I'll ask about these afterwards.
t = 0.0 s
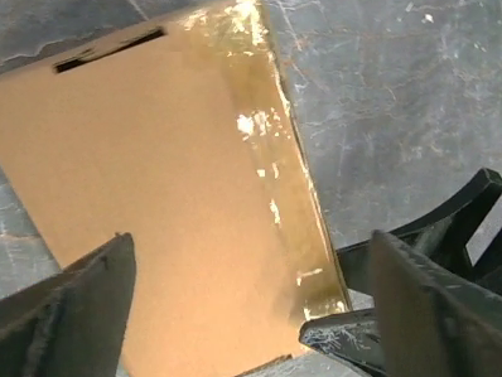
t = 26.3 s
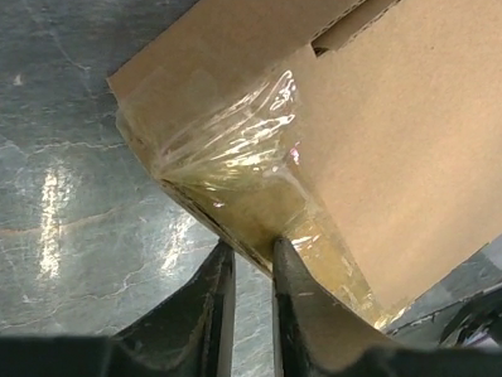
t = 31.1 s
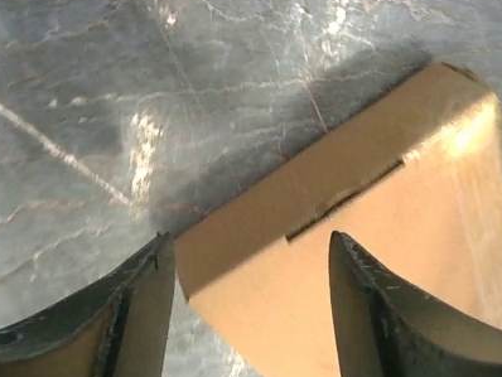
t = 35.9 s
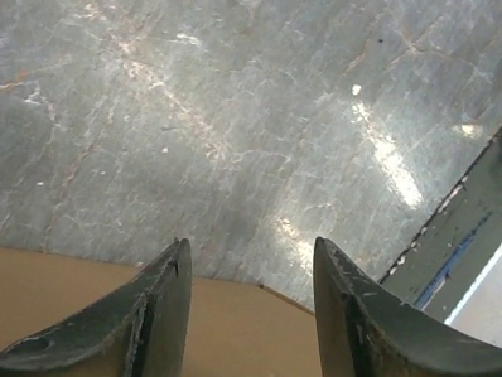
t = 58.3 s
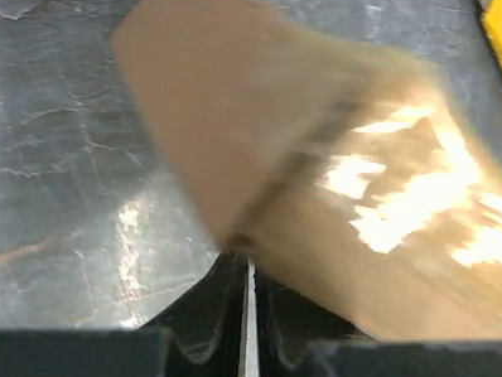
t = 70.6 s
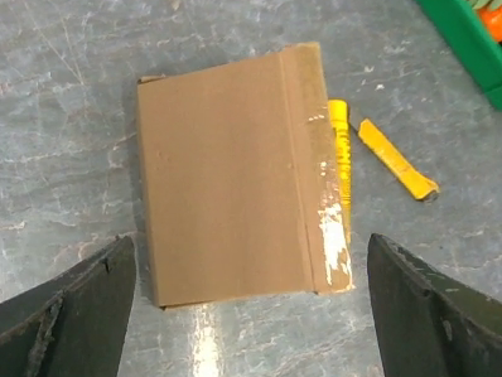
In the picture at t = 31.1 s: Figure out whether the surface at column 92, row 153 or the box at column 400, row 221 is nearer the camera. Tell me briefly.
Should be the surface at column 92, row 153.

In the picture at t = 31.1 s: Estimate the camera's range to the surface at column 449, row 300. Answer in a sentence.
It's 23.9 cm away.

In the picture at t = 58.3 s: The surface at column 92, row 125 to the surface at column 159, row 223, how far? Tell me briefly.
approx 4.6 cm

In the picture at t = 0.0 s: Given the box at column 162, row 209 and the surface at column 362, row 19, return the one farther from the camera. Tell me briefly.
Probably the surface at column 362, row 19.

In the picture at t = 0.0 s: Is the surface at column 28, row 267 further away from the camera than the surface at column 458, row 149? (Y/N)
N

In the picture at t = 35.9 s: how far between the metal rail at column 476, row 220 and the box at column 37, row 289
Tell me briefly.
Looks like 38.9 cm.

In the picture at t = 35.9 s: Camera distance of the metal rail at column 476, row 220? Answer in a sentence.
It's about 44.8 cm away.

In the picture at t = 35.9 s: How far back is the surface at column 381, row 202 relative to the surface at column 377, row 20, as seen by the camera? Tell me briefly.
Roughly 5.6 cm.

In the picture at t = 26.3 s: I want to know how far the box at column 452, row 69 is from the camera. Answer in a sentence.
I'd estimate 13.2 cm.

